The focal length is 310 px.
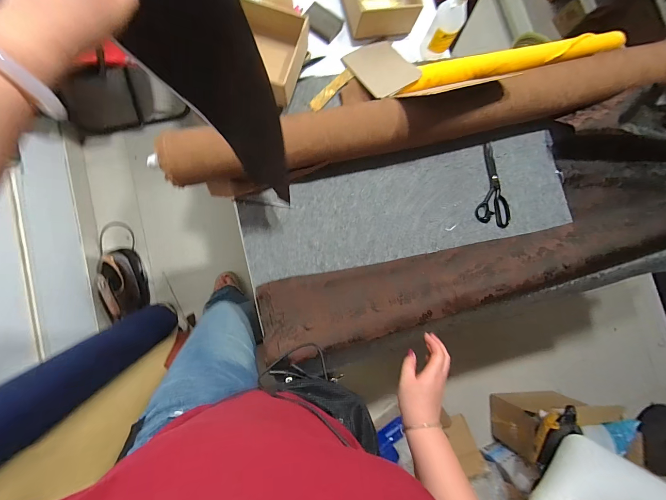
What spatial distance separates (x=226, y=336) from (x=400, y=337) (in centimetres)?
46.6

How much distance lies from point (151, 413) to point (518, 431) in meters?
1.404

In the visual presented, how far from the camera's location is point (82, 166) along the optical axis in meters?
1.408

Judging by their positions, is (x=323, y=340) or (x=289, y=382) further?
(x=323, y=340)

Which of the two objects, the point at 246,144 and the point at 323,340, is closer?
the point at 246,144

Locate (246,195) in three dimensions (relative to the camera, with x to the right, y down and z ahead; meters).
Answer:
(-0.220, -0.140, 0.789)

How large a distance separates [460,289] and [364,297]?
0.240 meters

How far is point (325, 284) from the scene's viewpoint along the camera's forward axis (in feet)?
2.590

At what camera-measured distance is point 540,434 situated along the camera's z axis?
3.718 feet

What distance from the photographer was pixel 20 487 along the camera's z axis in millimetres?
577

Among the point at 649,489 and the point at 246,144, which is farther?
the point at 649,489

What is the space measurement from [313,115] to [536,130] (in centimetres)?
68.1

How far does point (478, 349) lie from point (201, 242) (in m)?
1.692

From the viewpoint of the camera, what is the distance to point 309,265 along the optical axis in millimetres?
793

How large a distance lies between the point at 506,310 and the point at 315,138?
158.4 centimetres

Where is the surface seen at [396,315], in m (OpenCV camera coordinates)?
(0.155, 0.159, 0.760)

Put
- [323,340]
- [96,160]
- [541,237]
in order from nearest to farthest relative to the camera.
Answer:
[323,340]
[541,237]
[96,160]

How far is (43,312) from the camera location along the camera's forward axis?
1056 mm

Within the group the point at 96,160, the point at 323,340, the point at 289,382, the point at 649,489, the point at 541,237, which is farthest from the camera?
the point at 96,160

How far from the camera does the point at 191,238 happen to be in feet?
4.819

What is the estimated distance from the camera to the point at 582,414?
4.113 ft

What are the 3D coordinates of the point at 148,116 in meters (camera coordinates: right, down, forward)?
(-0.873, -0.630, 1.466)

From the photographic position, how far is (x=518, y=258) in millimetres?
831
